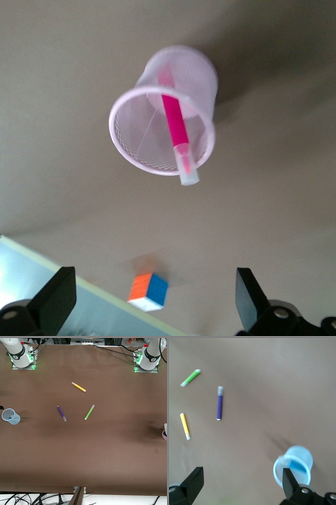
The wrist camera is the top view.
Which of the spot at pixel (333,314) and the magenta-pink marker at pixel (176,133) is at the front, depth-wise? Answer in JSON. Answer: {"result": "magenta-pink marker at pixel (176,133)"}
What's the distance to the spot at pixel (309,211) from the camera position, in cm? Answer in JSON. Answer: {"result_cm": 38.9}
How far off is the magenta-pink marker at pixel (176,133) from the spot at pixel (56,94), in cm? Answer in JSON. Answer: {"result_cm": 17.3}
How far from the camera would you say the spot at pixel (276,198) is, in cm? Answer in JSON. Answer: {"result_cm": 38.4}
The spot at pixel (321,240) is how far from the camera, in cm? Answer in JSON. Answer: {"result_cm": 43.1}
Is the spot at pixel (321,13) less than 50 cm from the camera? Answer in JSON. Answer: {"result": true}
